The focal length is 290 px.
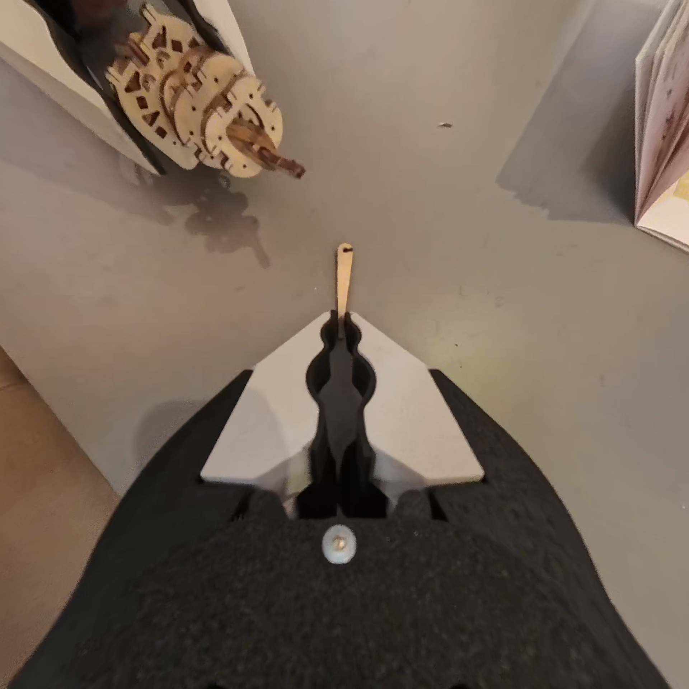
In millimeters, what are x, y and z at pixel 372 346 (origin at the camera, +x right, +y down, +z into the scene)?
(10, 1, 106)

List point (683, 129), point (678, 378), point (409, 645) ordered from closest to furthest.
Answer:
point (409, 645), point (683, 129), point (678, 378)

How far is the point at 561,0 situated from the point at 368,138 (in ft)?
0.55

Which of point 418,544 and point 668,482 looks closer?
point 418,544

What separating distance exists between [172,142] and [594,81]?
9.96 inches

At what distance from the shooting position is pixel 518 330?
15.8 centimetres

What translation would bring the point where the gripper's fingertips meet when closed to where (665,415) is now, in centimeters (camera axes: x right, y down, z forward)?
(17.0, 5.3, 0.0)

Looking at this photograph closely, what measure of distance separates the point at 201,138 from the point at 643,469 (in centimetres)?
25.1

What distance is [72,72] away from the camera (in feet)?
0.34

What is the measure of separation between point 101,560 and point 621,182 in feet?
0.91

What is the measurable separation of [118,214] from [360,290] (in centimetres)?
14.1

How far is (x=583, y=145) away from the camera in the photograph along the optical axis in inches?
6.92

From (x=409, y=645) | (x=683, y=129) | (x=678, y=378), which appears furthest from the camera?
(x=678, y=378)

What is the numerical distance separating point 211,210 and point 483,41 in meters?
0.20

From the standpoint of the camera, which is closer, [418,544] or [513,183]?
[418,544]

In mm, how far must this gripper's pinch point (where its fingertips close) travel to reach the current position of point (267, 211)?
75

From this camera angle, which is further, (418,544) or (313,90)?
(313,90)

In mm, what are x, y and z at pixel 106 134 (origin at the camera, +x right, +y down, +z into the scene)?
(-96, -85, 116)

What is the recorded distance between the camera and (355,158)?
0.17 m

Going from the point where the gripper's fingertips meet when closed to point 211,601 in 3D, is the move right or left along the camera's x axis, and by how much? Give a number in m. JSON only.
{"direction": "left", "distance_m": 0.019}

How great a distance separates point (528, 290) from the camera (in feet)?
0.53

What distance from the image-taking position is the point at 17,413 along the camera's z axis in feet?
0.62

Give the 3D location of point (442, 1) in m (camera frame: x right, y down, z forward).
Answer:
(0.064, -0.225, 0.189)

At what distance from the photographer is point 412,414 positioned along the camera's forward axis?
7.9cm

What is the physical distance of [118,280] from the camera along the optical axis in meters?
0.15

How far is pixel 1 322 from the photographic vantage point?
14.9 centimetres

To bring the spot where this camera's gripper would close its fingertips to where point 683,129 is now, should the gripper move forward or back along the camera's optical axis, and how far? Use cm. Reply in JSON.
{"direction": "back", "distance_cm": 2.2}
